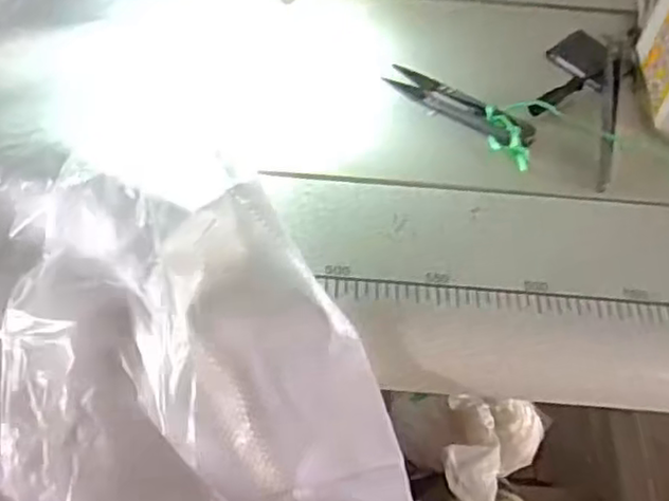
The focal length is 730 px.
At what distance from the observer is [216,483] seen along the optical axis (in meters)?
0.349

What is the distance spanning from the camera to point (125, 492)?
13.43 inches

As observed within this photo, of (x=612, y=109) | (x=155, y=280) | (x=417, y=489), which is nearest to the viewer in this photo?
(x=155, y=280)

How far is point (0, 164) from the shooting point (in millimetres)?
360

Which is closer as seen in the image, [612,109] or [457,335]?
[457,335]

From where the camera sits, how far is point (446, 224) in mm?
390

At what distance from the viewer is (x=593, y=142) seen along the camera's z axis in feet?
1.402

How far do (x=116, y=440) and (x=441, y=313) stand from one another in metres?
0.168

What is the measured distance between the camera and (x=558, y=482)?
0.982 metres

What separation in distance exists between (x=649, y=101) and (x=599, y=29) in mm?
76

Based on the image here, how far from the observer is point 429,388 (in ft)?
1.172

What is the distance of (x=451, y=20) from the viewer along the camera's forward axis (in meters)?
0.489

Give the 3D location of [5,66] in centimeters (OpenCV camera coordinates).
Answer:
(-18.6, -10.4, 40.7)

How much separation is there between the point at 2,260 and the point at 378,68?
24.7 centimetres

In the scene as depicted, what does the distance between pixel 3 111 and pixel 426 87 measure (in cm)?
24.5

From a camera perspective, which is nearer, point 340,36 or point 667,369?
point 667,369

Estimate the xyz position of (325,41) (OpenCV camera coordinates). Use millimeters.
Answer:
(-6, -132, 462)

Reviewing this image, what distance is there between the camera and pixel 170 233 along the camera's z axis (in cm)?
33.6

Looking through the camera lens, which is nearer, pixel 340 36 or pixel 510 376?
pixel 510 376

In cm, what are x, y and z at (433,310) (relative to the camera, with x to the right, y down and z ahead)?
(4.8, 2.9, 35.8)

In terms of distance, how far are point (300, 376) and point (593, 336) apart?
146 mm

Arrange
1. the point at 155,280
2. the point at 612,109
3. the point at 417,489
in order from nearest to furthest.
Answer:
the point at 155,280 → the point at 612,109 → the point at 417,489

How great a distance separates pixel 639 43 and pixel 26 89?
37.4 cm
